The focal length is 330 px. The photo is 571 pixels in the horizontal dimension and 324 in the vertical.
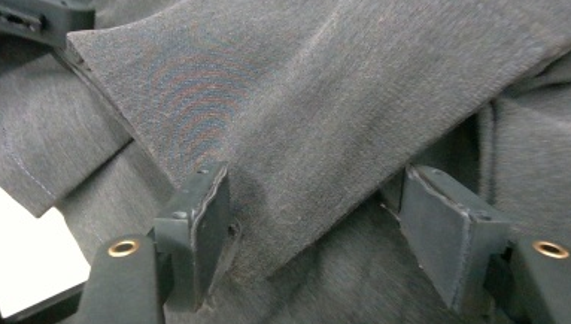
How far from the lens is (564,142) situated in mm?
116

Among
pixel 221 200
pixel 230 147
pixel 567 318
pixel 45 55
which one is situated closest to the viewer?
pixel 567 318

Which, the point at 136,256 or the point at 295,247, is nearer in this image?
the point at 136,256

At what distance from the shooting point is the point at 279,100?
0.433 ft

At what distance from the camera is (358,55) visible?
114 mm

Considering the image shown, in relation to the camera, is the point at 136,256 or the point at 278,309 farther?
the point at 278,309

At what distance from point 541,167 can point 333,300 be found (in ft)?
0.29

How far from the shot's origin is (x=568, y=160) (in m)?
0.11

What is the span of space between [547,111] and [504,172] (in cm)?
4.6

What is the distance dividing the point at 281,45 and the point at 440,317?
0.13 meters

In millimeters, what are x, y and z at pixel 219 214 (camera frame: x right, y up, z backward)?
(-18, -14, -87)

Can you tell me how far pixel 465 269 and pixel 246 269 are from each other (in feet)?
0.21

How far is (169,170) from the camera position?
13.5cm

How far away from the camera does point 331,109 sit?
0.378ft

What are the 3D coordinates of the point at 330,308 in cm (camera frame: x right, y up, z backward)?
(1.7, -5.4, -12.0)

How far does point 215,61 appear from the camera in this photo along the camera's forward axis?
0.16 m

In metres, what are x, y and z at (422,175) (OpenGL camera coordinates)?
(0.038, -0.004, -0.089)

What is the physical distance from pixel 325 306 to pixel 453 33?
0.339 feet

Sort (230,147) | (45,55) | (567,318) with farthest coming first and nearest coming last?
1. (45,55)
2. (230,147)
3. (567,318)

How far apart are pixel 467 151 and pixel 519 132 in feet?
0.05

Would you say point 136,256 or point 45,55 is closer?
point 136,256

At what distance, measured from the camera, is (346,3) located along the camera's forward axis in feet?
0.42

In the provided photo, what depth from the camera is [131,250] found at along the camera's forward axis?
65 millimetres
